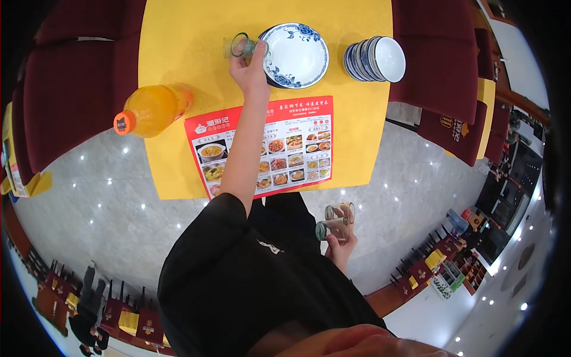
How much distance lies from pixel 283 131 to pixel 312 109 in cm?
10.7

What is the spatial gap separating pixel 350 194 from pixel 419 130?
2.878 ft

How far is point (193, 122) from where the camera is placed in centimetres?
43.4

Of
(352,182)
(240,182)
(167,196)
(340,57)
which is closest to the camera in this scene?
(240,182)

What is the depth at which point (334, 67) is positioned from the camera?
442 millimetres

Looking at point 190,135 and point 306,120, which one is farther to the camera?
point 306,120

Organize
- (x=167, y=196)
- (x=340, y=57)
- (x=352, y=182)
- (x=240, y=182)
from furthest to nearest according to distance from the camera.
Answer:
1. (x=352, y=182)
2. (x=167, y=196)
3. (x=340, y=57)
4. (x=240, y=182)

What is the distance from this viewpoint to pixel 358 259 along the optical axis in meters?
2.278

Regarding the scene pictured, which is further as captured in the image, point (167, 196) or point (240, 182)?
point (167, 196)

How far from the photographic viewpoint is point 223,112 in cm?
44.5

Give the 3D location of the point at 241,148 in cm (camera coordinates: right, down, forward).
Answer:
(-7.7, -5.2, 37.1)

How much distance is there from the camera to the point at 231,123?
464 millimetres

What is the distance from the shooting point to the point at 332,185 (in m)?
0.638

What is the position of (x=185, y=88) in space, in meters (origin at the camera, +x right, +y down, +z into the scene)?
(-0.209, -0.190, 0.338)

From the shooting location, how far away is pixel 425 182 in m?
1.857

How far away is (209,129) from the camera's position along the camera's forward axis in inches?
17.93

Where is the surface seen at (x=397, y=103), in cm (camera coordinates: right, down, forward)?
(103.7, -60.9, 127.4)

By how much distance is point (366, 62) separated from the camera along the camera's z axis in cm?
32.9

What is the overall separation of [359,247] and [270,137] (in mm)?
2239

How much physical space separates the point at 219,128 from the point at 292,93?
0.712ft

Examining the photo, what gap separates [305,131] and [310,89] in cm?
12.3

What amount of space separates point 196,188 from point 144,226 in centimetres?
124.0
